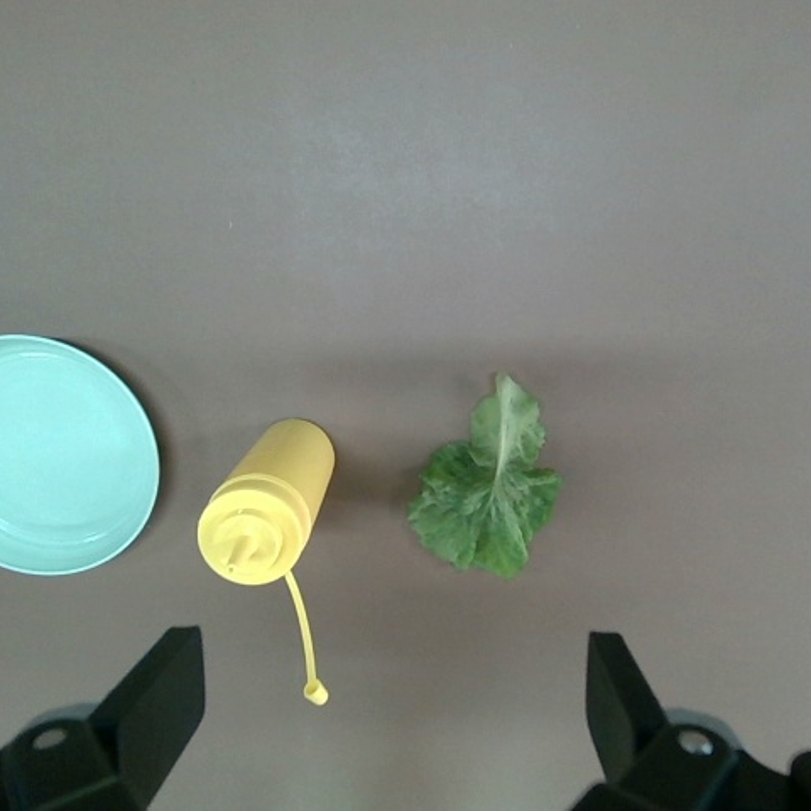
Quick one, camera's view: which side of the leaf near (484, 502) is farther from the gripper, left or right?

right

If a finger tracing straight across the picture must touch the leaf before the yellow squeeze bottle near (255, 524), does it start from the left or right?

right

